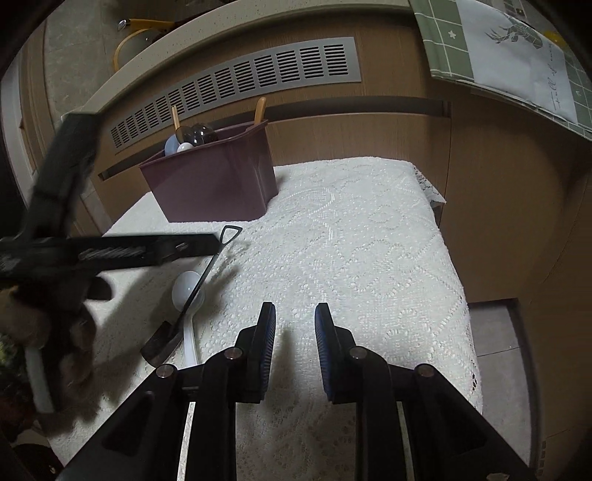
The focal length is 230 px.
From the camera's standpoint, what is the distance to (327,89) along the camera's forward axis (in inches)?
11.29

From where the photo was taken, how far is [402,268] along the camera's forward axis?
172 mm

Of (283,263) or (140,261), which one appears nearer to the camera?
(140,261)

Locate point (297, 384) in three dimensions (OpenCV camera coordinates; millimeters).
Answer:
(2, 82, 123)

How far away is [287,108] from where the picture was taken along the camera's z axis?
32.3 cm

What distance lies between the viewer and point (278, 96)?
0.306 metres

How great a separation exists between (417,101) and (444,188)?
6.57 inches

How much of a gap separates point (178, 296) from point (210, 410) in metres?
0.168

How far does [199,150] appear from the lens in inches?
8.52

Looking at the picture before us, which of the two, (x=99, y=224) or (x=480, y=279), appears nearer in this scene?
(x=480, y=279)

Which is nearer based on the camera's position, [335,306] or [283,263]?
[335,306]

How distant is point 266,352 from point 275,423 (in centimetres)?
6.1

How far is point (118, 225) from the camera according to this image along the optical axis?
1.235 feet

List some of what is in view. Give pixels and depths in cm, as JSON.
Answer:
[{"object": "white spoon", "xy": [189, 292], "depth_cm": 19.5}]

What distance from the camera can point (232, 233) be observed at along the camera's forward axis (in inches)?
10.17

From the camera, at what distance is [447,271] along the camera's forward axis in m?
0.158

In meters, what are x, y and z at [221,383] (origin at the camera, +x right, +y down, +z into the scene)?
(-0.024, 0.043, 0.062)

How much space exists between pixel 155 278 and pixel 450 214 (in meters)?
0.505
